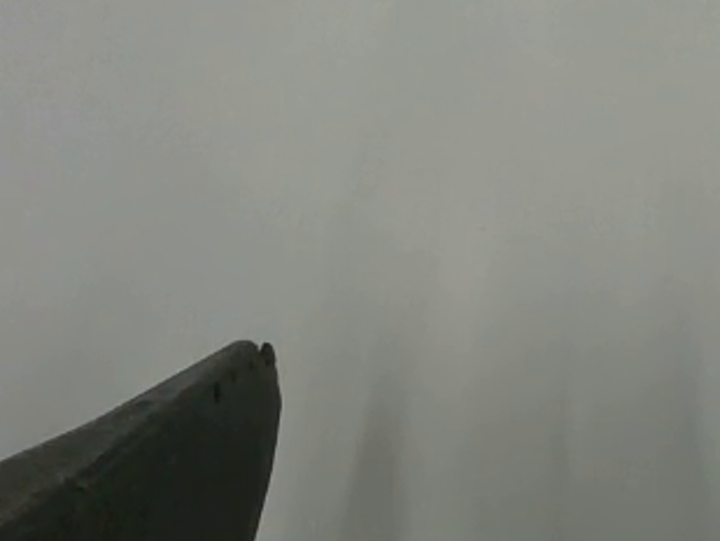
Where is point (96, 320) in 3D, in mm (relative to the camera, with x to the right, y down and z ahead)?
(-54, 10, 230)

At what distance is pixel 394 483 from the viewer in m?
0.203

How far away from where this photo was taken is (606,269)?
214mm

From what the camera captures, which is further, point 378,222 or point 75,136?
point 75,136

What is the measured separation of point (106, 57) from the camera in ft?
0.854

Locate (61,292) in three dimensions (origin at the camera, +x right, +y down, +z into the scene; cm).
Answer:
(-6.2, 0.4, 23.4)

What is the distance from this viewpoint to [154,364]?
0.223m

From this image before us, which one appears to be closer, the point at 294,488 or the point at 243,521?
the point at 243,521

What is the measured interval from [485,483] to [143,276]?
8.8 centimetres

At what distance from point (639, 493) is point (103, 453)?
0.119 metres

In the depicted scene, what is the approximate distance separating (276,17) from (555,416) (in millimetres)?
124

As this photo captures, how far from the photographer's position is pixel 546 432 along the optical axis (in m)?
0.201

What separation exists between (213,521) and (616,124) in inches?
5.59

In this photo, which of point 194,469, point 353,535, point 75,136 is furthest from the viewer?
point 75,136

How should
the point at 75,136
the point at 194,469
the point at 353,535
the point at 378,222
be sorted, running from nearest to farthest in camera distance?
the point at 194,469, the point at 353,535, the point at 378,222, the point at 75,136

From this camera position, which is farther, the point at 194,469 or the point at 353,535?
the point at 353,535

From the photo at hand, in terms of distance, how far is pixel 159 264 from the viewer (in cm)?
23.3

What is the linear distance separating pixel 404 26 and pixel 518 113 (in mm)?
39

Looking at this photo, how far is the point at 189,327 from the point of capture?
0.739ft

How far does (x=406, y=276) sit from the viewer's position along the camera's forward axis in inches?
8.74

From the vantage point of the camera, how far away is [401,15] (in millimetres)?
253

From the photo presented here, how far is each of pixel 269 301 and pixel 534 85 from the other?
0.263 ft

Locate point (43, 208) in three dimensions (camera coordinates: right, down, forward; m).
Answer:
(-0.068, -0.014, 0.244)
